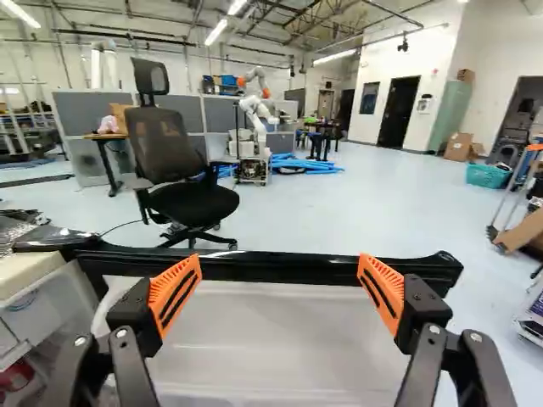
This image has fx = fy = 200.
Operator: Distance between the spot at (503, 159) and the spot at (207, 127) please
(A) 3.45 meters (B) 4.88 meters (C) 6.90 meters
Robot: B
Operator: Could you work out the distance between the spot at (387, 61) and the spot at (89, 212)?
(A) 3.82 meters (B) 15.96 meters (C) 32.65 meters (D) 7.80 meters
Robot: D
Operator: farther from camera: the spot at (381, 99) than the spot at (119, 159)?
(A) No (B) Yes
Robot: B
Operator: Verify: the spot at (503, 159) has smaller depth from the camera than the spot at (89, 212).
(A) No (B) Yes
Robot: A
Operator: Tell me the distance from the viewpoint to the spot at (387, 61).
(A) 1.80 meters (B) 5.88 meters (C) 3.96 meters (D) 2.67 meters
Robot: B
Operator: Along the viewing direction, how far away is the spot at (47, 188)?
(A) 2.65 meters (B) 1.24 meters (C) 0.58 meters
Robot: A
Operator: I'd like to know the distance between the spot at (119, 159) and the spot at (381, 99).
(A) 6.97 meters (B) 25.71 meters (C) 13.39 meters (D) 49.37 meters
Robot: A
